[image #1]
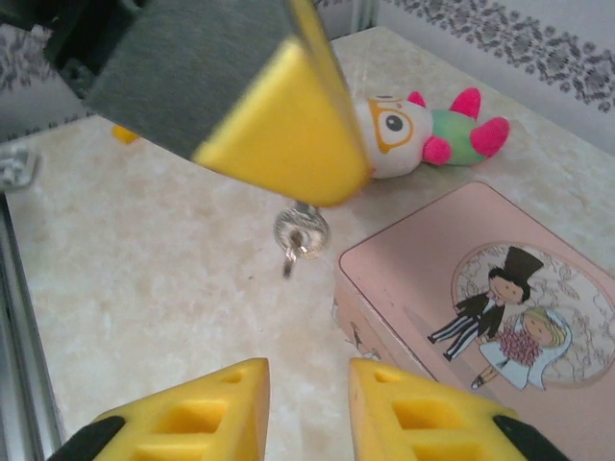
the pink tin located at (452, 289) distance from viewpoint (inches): 11
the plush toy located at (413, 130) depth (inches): 17
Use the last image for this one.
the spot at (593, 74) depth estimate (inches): 20
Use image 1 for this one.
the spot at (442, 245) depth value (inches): 12
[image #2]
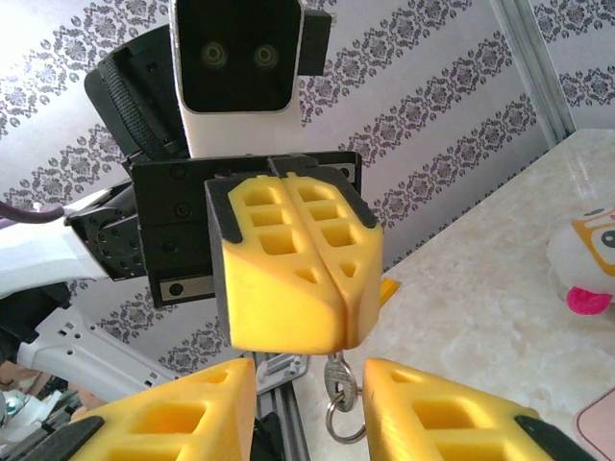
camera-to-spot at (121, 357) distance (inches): 16
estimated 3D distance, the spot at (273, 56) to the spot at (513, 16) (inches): 30
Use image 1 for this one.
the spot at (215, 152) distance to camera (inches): 3
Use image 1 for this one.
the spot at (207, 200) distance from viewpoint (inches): 18
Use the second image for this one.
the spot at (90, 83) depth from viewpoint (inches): 8
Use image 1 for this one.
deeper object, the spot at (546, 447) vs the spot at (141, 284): spot at (141, 284)
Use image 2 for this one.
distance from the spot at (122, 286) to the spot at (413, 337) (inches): 21
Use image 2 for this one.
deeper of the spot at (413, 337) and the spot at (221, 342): spot at (221, 342)
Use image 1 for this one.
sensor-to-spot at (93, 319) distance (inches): 14
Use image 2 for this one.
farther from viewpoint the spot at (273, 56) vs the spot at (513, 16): spot at (513, 16)
